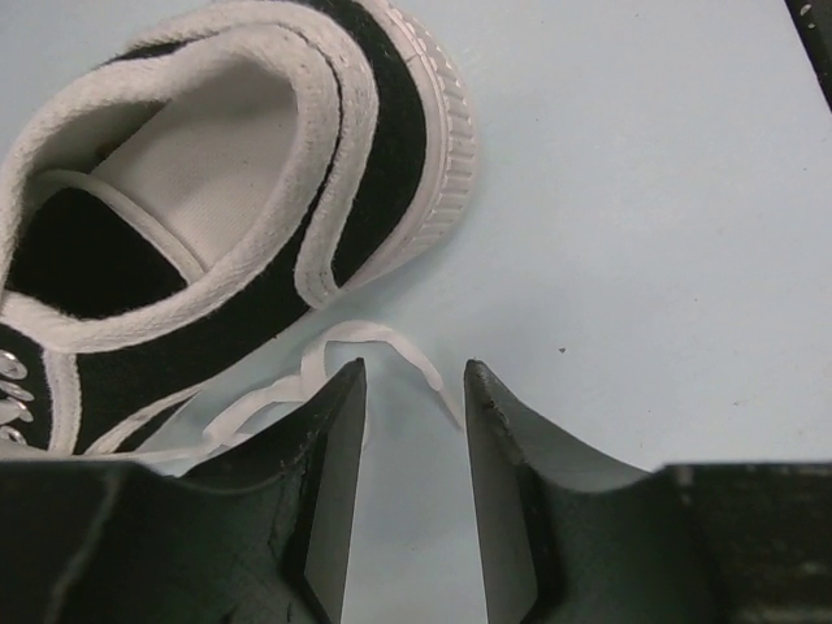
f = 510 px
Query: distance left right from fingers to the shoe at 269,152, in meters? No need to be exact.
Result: 0.04 to the left
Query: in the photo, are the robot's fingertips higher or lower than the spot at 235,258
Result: lower
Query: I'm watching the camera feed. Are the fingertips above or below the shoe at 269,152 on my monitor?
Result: below
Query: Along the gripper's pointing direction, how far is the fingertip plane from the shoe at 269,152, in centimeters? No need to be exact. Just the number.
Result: 4
